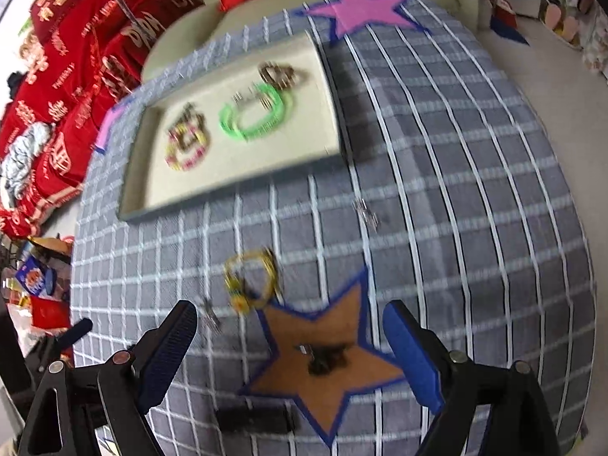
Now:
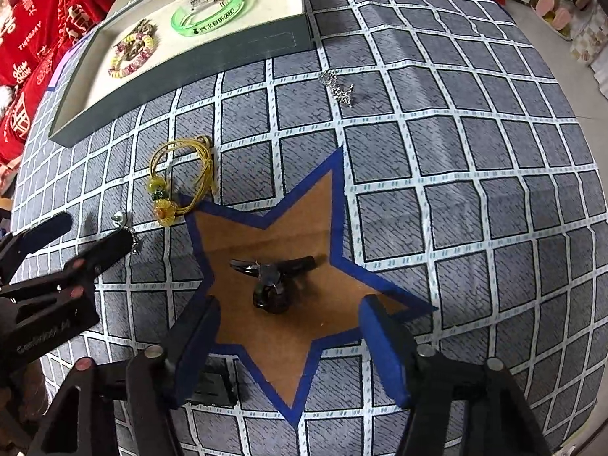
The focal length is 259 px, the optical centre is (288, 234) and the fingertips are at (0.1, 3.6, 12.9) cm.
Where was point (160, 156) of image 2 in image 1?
[232, 262]
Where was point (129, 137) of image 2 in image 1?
[200, 236]
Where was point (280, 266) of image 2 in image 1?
[324, 347]
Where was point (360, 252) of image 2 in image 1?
[377, 337]
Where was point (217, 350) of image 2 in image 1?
[278, 397]
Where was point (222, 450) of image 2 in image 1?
out of view
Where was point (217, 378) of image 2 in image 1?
[278, 415]
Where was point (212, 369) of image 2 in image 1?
[274, 409]
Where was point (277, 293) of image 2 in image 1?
[321, 361]
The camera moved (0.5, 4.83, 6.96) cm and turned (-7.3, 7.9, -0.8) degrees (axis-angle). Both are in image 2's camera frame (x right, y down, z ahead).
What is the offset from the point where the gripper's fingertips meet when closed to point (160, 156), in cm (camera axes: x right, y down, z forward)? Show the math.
Same point in image 1: (232, 262)
Lens distortion: too large to triangulate
Depth by eye ≈ 15.8 cm
Right of the camera ≈ -8.9 cm
Down from the camera ≈ -5.4 cm
Offset = (right, down, depth) − fingertips = (-8.9, -5.4, 15.8) − (0.1, 3.6, 12.9) = (-9.0, -9.0, 2.9) cm
Between the fingers? no
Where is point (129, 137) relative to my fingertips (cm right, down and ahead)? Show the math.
Same point in image 1: (200, 236)
Lens distortion: too large to triangulate
Depth by eye ≈ 17.9 cm
Right of the camera ≈ -13.6 cm
Down from the camera ≈ -8.3 cm
Offset = (right, down, depth) − fingertips = (-13.6, -8.3, 17.9) − (0.1, 3.6, 12.9) = (-13.7, -11.9, 5.0) cm
Between the fingers? no
